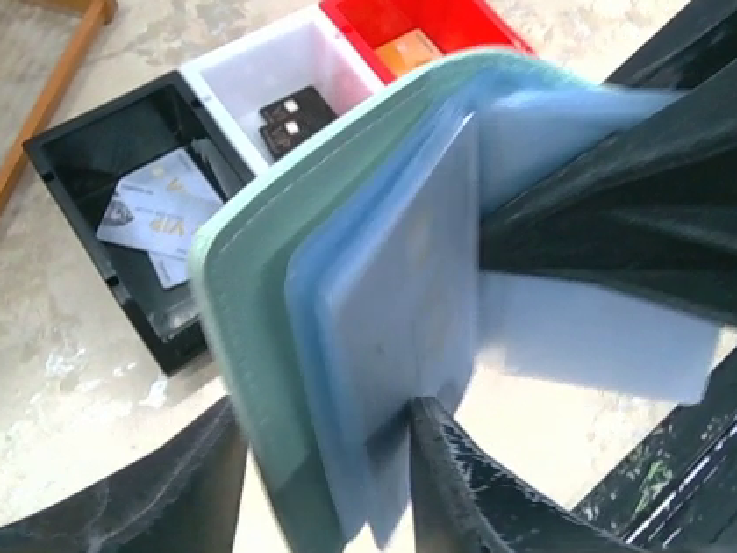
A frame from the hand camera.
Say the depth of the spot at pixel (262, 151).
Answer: 0.560 metres.
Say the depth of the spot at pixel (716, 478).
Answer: 0.495 metres.
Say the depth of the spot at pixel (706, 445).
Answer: 0.508 metres.
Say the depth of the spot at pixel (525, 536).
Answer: 0.074 metres.
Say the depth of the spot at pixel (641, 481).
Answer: 0.493 metres.
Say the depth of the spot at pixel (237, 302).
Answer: 0.097 metres.
